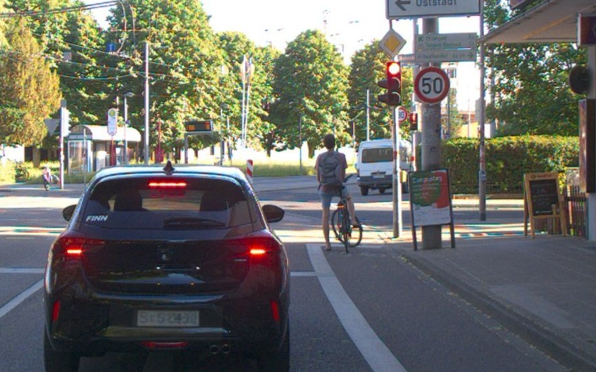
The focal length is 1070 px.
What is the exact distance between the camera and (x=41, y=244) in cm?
1807

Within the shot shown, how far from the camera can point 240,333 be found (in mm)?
6898

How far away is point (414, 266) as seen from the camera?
51.0ft

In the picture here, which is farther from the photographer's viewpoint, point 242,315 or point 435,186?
point 435,186

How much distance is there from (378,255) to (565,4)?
193 inches

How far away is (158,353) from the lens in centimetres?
698

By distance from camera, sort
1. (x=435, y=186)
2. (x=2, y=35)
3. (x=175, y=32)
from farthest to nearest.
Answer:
(x=175, y=32), (x=2, y=35), (x=435, y=186)

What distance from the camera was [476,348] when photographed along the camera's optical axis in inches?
349

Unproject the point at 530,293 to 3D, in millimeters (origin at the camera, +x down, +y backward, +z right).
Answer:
(1054, -11296, 2376)

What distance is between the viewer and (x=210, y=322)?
6875 millimetres

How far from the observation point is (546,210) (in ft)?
64.2

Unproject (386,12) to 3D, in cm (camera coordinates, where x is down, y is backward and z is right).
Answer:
(-265, -1730, 141)

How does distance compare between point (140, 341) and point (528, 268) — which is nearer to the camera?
point (140, 341)

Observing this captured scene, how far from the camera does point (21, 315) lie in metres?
10.0

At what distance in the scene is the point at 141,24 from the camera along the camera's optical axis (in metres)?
72.8

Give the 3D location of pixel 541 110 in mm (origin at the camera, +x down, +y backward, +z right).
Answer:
(-2628, -39781, 8838)

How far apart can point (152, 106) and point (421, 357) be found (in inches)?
2676

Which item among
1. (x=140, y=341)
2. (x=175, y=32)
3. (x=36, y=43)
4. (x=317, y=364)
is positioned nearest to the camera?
(x=140, y=341)

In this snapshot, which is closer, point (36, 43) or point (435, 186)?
point (435, 186)

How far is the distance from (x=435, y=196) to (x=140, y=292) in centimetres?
3190

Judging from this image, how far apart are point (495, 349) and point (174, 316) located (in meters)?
3.16

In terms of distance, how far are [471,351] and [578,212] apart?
11228 millimetres

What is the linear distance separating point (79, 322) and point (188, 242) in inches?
33.8
